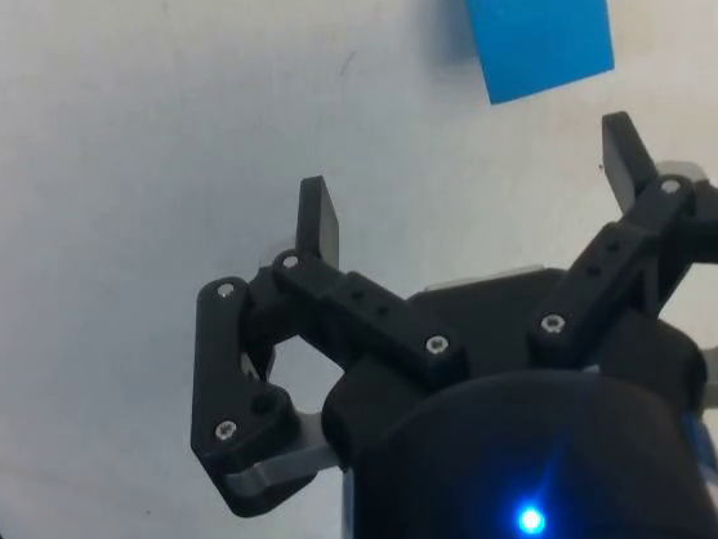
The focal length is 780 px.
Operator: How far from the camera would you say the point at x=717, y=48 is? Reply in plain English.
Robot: Depth: 35.6 cm.
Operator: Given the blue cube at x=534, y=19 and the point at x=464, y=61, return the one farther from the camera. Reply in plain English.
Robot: Looks like the point at x=464, y=61.
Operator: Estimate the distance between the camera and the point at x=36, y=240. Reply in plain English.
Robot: About 43.1 cm from the camera.
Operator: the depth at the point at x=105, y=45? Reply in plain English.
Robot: Looks like 36.0 cm.
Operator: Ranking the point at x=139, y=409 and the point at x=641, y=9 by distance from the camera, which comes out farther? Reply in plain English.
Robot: It would be the point at x=139, y=409.
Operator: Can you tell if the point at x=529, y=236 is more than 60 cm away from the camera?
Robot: No
